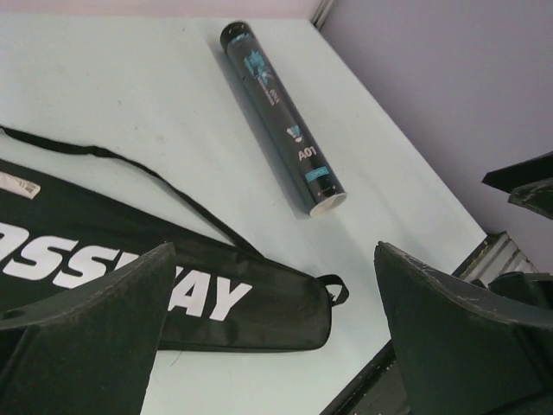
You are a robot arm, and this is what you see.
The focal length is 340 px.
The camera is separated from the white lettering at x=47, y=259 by 13.4 inches.
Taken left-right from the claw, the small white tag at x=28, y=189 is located 10.6 inches left.
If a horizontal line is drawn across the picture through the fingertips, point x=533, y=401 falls below it.
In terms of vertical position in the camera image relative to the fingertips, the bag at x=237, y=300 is further down.
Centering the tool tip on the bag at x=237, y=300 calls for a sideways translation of 1.9 inches left.
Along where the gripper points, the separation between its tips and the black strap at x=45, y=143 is 9.7 inches.
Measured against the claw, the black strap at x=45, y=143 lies left.
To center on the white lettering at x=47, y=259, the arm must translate left.
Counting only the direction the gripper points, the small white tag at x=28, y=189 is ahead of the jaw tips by 6.5 inches.
